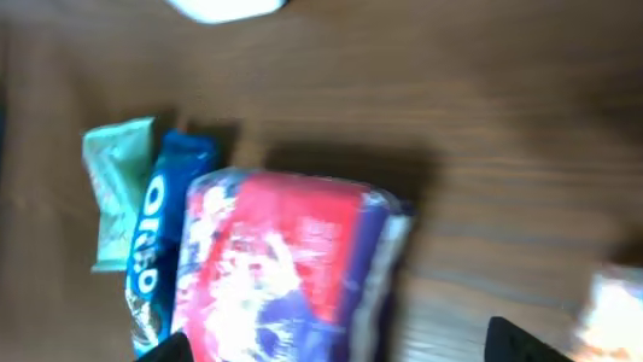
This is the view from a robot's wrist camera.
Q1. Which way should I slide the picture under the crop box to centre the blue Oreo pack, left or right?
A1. right

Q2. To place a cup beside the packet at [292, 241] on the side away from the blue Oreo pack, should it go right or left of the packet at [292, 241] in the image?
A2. right

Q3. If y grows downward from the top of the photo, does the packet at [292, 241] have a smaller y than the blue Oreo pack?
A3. no

